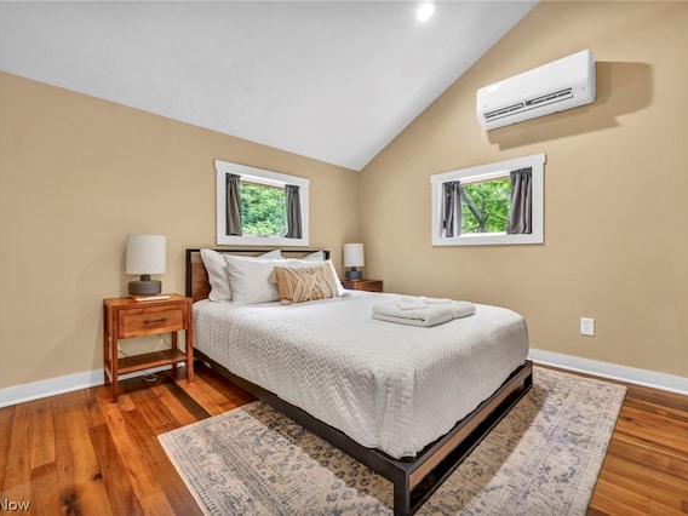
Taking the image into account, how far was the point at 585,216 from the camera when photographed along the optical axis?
9.16 feet

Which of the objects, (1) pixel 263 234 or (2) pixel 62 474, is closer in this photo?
(2) pixel 62 474

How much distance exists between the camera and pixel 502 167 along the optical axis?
10.6 ft

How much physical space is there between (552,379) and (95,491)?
117 inches

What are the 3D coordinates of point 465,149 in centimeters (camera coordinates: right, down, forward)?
(131, -116, 351)

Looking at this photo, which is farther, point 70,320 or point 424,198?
point 424,198

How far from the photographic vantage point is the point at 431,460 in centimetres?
136

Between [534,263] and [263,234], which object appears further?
[263,234]

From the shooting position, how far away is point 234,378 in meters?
2.32

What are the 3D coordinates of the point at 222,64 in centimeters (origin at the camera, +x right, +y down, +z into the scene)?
(-99, -158, 268)

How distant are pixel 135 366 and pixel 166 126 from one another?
2.03 m

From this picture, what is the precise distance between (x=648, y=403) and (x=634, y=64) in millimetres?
2546

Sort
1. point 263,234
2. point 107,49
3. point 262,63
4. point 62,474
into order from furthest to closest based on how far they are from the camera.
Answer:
1. point 263,234
2. point 262,63
3. point 107,49
4. point 62,474

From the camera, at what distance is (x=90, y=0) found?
204cm

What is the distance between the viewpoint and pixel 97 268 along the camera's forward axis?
257 cm

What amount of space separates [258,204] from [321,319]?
2.06 meters

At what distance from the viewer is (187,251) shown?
9.90 feet

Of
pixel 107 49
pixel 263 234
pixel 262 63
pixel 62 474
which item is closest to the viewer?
pixel 62 474

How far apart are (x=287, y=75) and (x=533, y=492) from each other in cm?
333

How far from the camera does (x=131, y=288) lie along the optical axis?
2540 millimetres

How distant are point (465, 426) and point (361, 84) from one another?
123 inches

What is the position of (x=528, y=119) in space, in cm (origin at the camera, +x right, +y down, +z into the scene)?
(173, -130, 306)

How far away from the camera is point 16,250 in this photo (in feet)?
7.42
